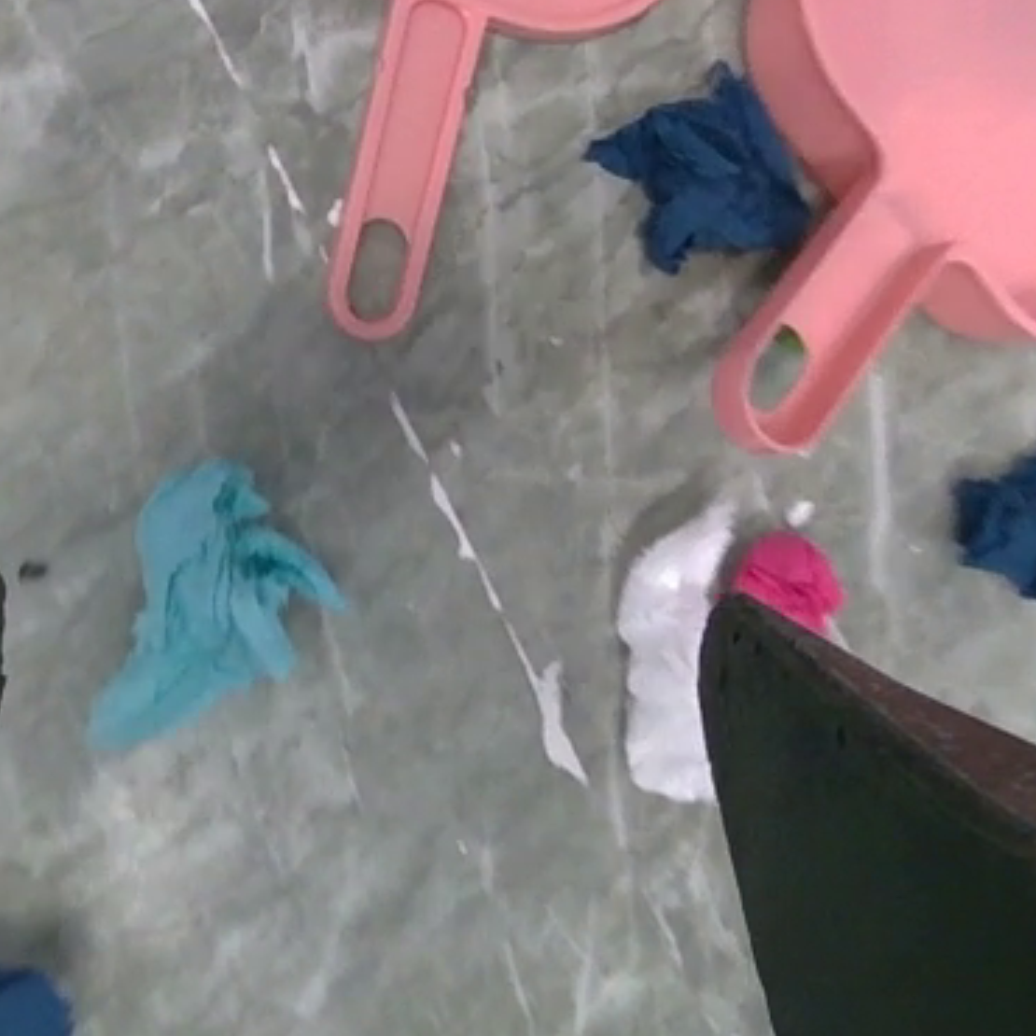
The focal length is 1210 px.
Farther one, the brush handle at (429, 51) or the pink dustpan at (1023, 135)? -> pink dustpan
